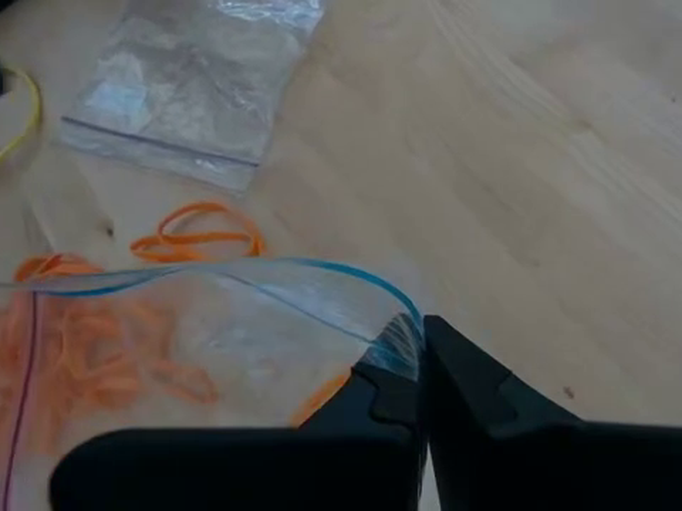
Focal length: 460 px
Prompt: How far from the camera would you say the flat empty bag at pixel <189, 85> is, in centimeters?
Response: 32.9 centimeters.

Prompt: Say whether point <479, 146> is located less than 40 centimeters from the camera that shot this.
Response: Yes.

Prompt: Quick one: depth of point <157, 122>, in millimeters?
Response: 326 millimeters.

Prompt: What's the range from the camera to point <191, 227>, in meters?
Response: 0.295 meters.

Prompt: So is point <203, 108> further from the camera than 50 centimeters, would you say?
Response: No.

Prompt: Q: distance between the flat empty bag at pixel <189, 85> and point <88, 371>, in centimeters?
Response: 20.0 centimeters.

